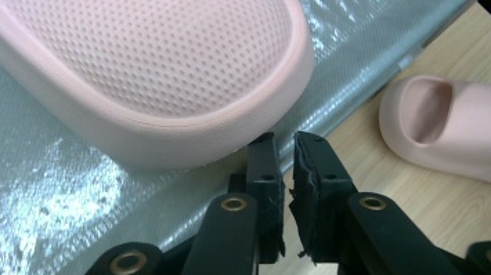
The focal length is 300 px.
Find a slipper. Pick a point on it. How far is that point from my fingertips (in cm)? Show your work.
Where the fingertips would meet: at (291, 183), depth ≈ 11.2 cm
Slipper: at (465, 127), depth ≈ 28.1 cm
Forward = object depth - fingertip depth = 28.1 - 11.2 = 16.9 cm
Right of the fingertips ≈ 18.1 cm
Down from the fingertips ≈ -4.2 cm
Straight-line distance = √(forward² + right² + down²) = √(16.9² + 18.1² + (-4.2)²) = 25.1 cm
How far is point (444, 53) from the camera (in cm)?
37.8
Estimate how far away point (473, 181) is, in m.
0.339
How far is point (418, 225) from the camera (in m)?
0.317
